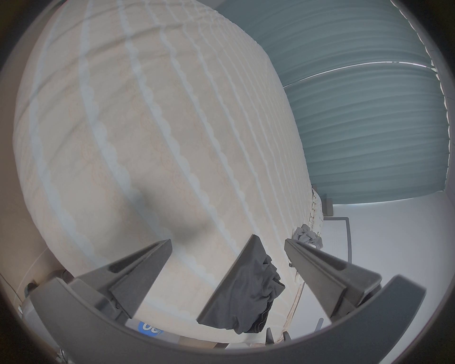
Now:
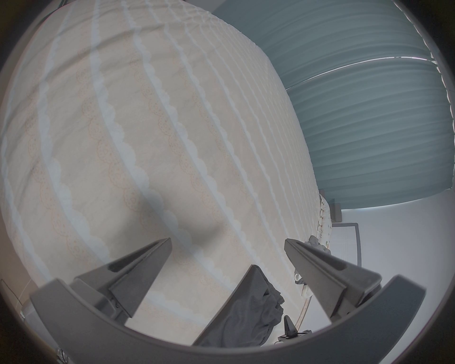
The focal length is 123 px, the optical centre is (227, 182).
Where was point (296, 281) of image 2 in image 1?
[290, 264]
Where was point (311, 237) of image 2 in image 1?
[304, 225]
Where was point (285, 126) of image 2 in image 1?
[282, 121]
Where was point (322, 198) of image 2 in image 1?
[314, 192]
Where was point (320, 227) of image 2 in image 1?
[312, 218]
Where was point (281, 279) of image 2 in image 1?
[276, 257]
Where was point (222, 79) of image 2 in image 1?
[230, 77]
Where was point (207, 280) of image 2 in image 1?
[218, 240]
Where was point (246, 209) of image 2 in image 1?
[248, 185]
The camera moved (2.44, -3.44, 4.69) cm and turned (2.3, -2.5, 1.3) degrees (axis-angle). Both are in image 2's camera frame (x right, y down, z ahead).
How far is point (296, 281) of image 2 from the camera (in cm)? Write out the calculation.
Same point in image 1: (290, 264)
Lens distortion: too large to triangulate
Estimated depth ≈ 41.7 cm
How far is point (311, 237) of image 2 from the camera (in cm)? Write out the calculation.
Same point in image 1: (304, 225)
Lens distortion: too large to triangulate
Estimated depth ≈ 61.8 cm
